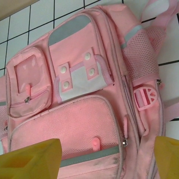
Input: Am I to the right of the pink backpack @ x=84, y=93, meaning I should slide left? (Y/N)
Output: Y
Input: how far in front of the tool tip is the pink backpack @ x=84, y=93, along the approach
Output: 16.2 centimeters
